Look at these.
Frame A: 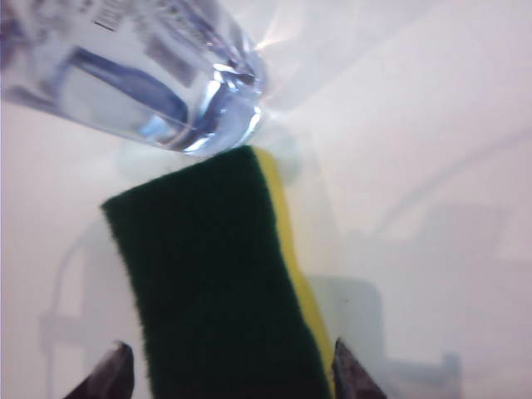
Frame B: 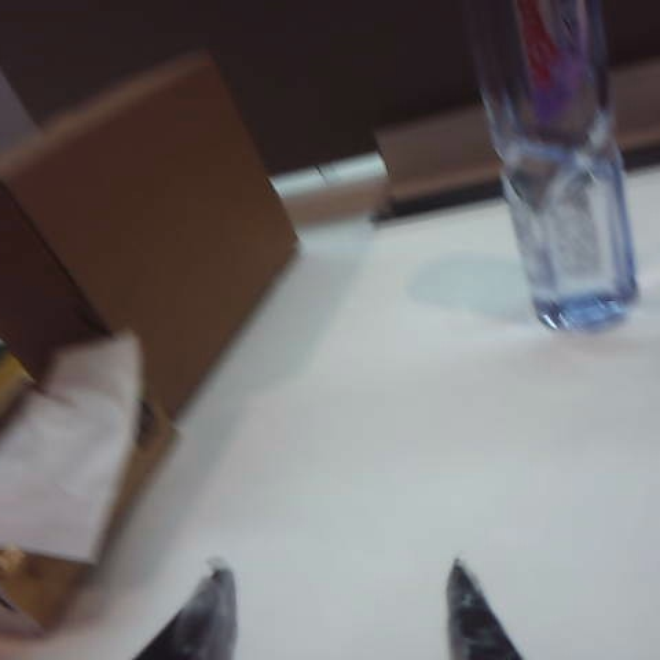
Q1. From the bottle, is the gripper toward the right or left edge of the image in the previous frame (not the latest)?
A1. right

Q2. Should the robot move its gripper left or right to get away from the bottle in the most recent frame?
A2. left

